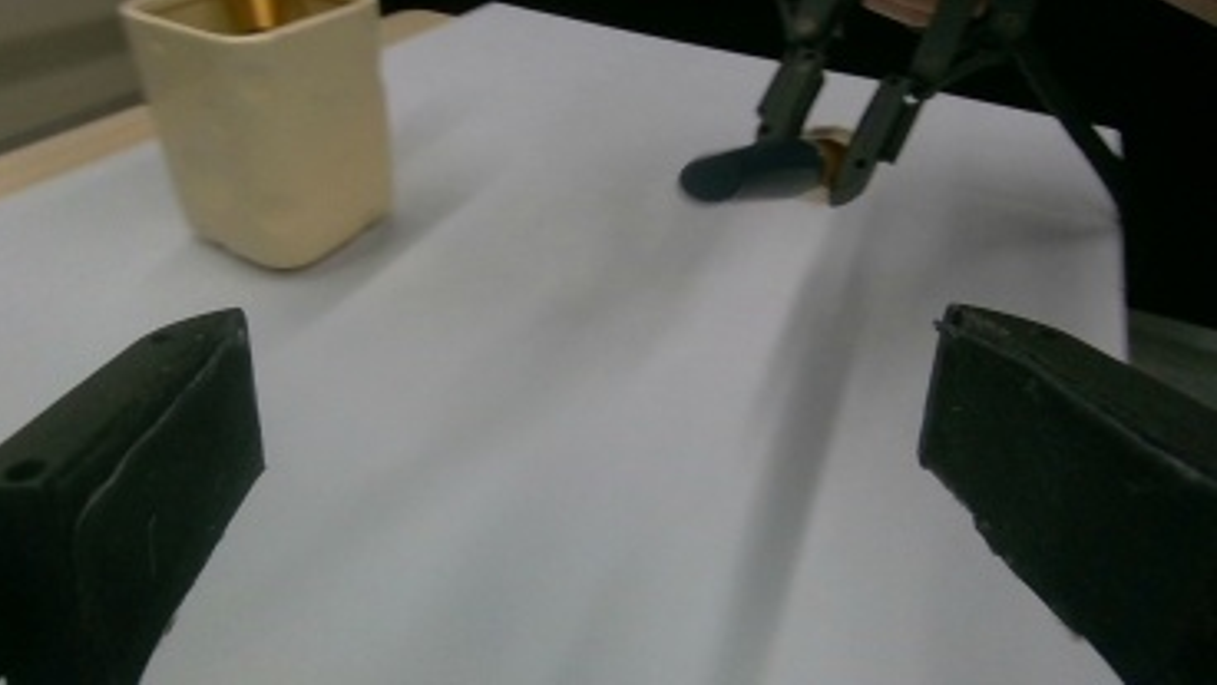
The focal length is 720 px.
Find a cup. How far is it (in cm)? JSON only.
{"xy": [266, 100], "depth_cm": 27.3}
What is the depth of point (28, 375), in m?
0.27
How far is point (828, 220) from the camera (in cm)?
37.9
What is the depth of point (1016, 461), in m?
0.08
